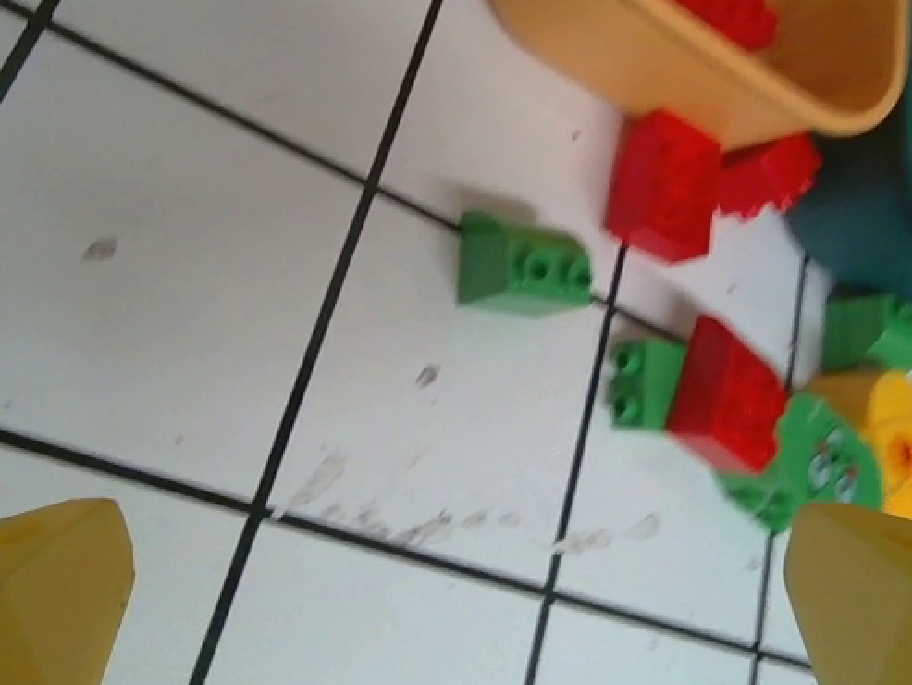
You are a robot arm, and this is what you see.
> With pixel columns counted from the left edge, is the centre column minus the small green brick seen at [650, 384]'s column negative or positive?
negative
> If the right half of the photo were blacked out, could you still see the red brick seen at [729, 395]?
no
